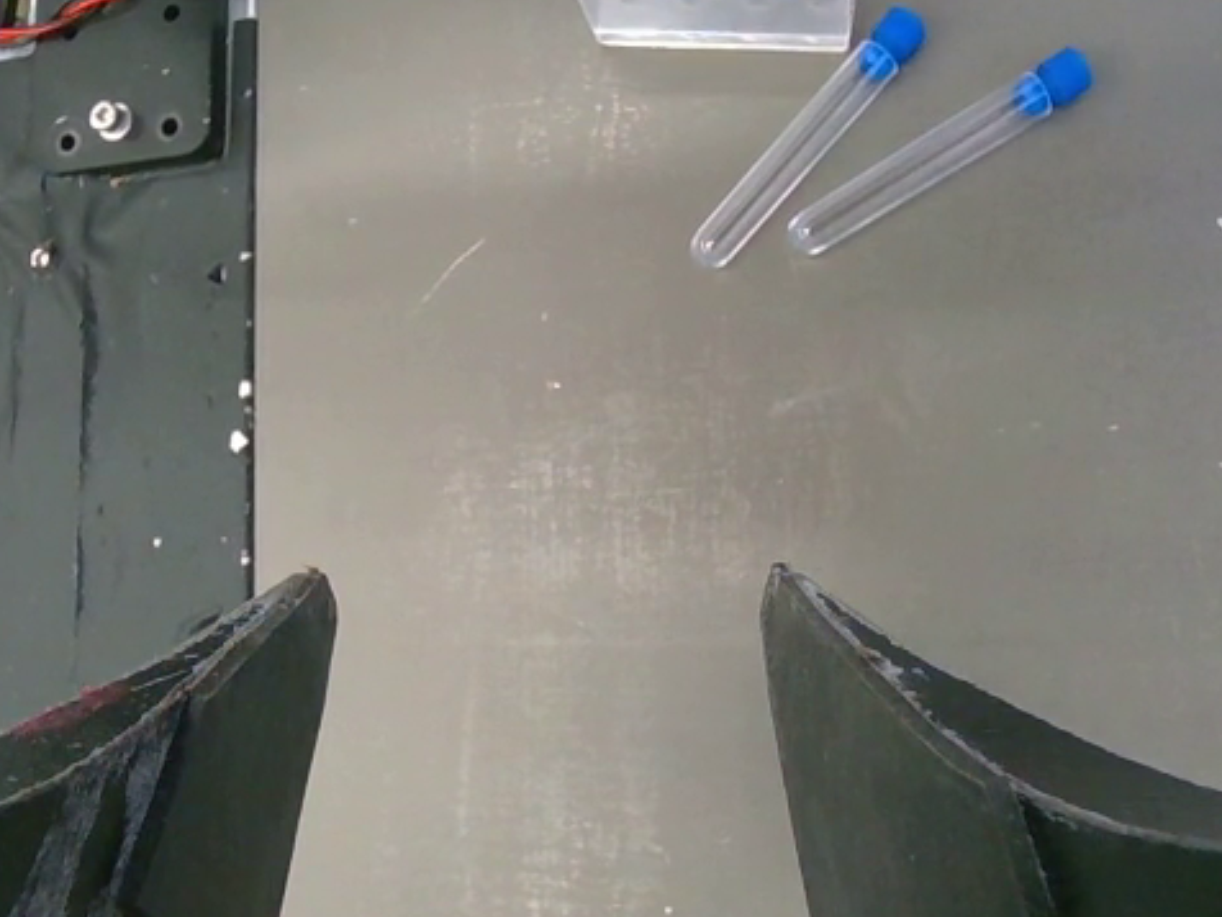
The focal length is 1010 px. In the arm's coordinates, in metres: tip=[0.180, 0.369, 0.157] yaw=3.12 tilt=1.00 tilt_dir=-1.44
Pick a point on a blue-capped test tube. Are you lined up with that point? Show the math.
Blue-capped test tube: at (894, 42)
Where the gripper would land, going straight down: (666, 589)
Offset right in the picture ≈ 0.066 m
Offset up in the picture ≈ 0.150 m
Picture right, in the arm's axes = (cos(yaw), sin(yaw)) = (cos(3.12), sin(3.12)) = (-1.000, 0.022)
Picture up, in the arm's axes = (-sin(yaw), cos(yaw)) = (-0.022, -1.000)
Move = offset right × picture right + offset up × picture up = 0.066 × (-1.000, 0.022) + 0.150 × (-0.022, -1.000) = (-0.069, -0.149) m
New position = tip + move = (0.180, 0.369) + (-0.069, -0.149) = (0.111, 0.220) m
Length of the move = √((-0.069)² + (-0.149)²) = 0.164 m
Lined up (within 0.02 m)? 0.164 ≥ 0.02, so no
